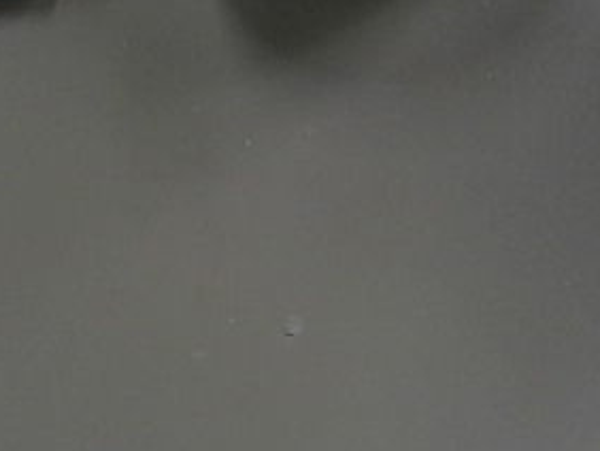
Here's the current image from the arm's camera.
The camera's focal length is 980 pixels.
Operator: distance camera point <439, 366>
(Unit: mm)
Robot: 329 mm
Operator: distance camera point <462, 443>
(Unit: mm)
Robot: 326 mm
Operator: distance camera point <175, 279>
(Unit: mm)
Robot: 354 mm
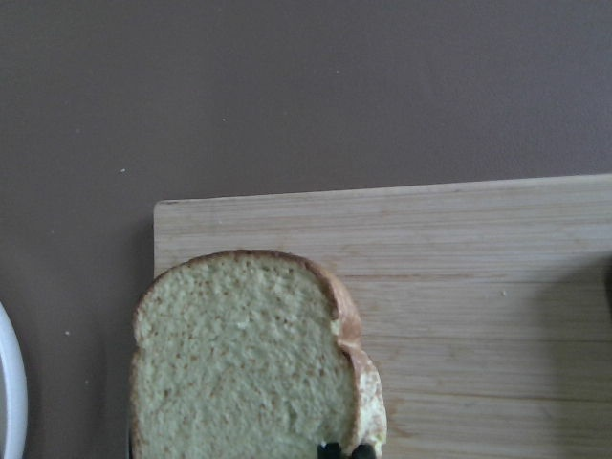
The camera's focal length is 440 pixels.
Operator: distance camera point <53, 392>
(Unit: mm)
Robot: 249 mm
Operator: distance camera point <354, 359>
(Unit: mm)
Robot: 136 mm
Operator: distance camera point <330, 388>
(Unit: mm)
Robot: 136 mm
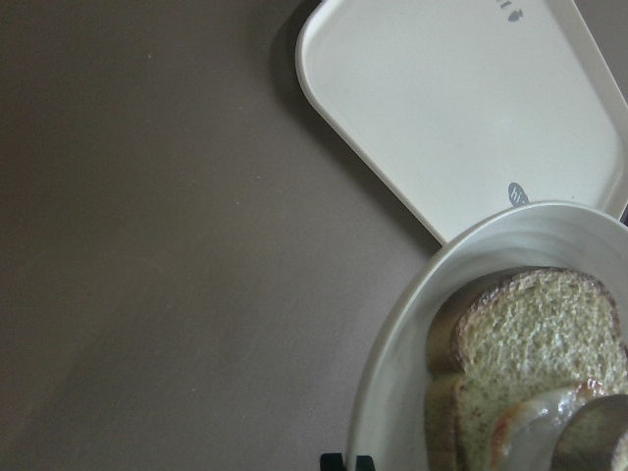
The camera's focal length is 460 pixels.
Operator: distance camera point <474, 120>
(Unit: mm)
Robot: 323 mm
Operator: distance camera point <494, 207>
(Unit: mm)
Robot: 337 mm
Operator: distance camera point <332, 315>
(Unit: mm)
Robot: 275 mm
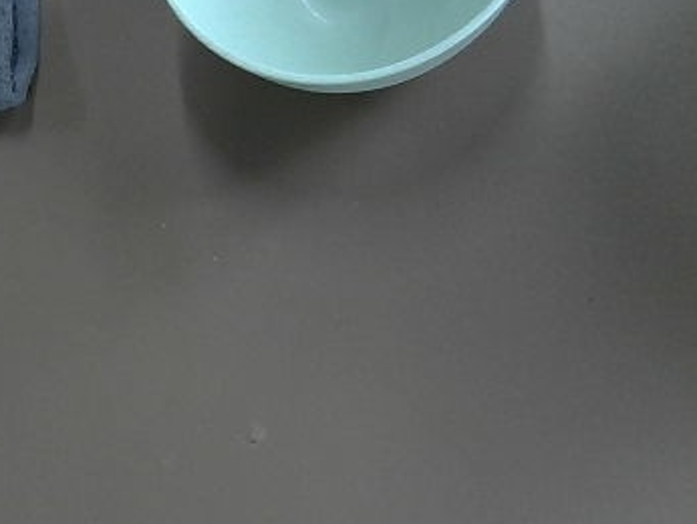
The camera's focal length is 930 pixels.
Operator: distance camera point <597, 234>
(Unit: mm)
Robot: 325 mm
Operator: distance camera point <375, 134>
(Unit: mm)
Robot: 343 mm
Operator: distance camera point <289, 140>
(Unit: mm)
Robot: 348 mm
